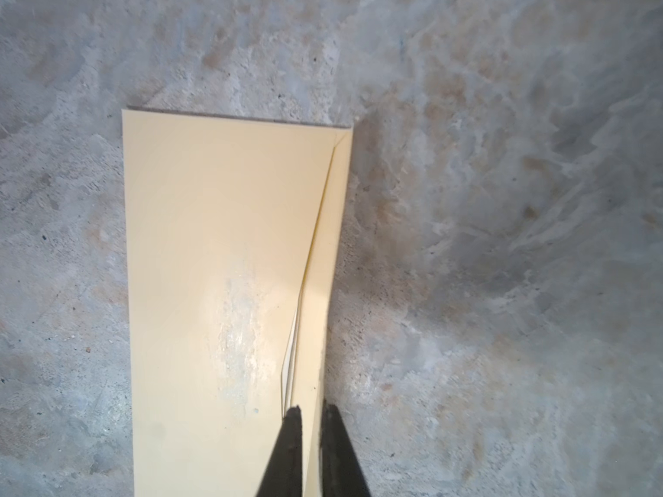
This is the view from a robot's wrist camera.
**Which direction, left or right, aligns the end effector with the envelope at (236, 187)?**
Left

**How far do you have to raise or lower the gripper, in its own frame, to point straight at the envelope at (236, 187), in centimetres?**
Up by 5 centimetres

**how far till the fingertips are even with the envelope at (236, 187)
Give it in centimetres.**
~8 centimetres

